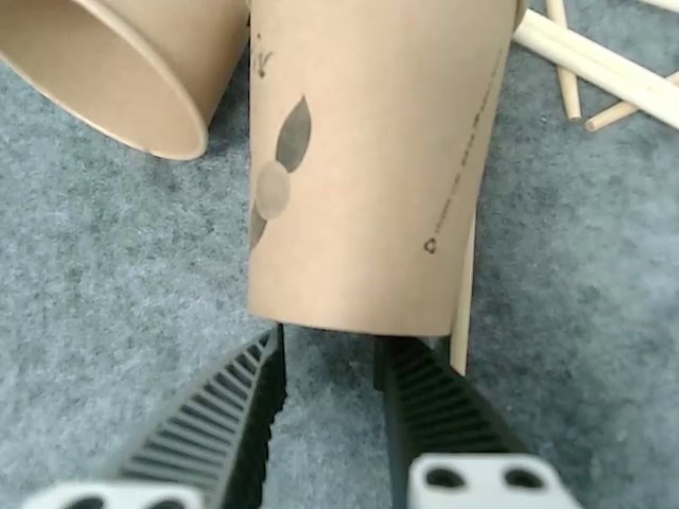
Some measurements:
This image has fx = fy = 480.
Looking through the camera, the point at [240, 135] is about 145mm away.
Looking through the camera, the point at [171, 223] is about 145mm away.
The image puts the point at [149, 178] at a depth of 148mm.
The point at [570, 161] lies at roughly 131mm from the camera.
